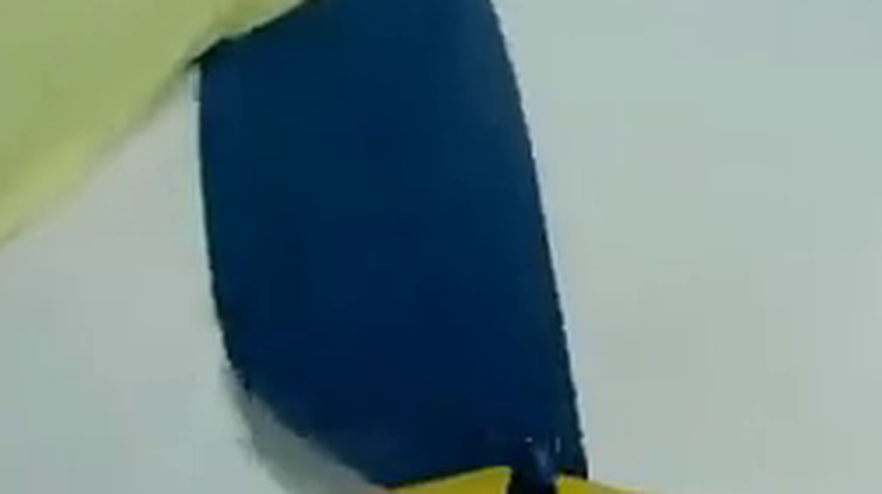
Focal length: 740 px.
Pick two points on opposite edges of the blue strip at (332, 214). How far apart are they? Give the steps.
Actual size: about 12.1 cm
Opposite edges: (207, 237), (534, 179)
Size in pixels = sqrt((534 - 207)^2 + (237 - 179)^2) = 332 px
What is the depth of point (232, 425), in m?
0.196
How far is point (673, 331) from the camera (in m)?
0.254
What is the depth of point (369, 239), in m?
0.245
